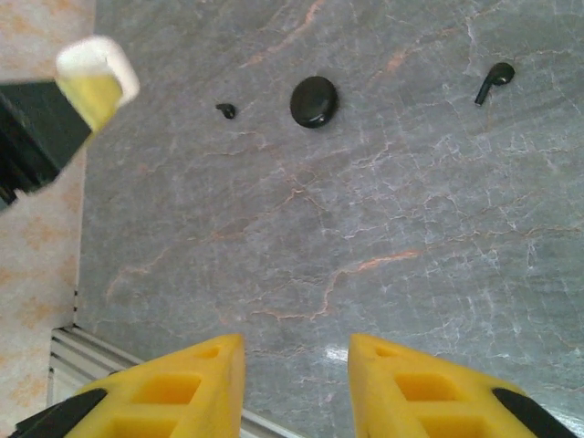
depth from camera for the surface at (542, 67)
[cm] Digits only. 25.1
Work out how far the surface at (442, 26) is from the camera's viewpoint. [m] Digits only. 0.291
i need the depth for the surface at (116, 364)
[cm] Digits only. 54.3
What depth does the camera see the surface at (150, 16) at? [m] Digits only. 0.521
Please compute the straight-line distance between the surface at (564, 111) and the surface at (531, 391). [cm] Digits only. 19.7
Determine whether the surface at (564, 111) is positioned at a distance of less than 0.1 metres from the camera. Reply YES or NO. NO
